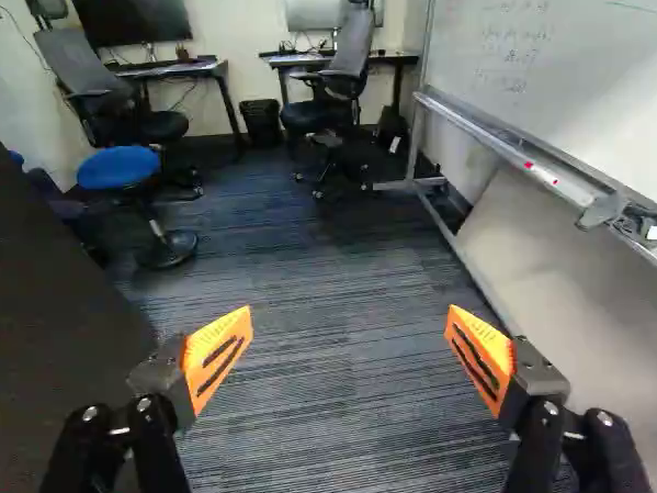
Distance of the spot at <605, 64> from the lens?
0.54 m.
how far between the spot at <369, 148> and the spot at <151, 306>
2.22 m.
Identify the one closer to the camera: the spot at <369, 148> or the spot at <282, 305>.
The spot at <282, 305>.
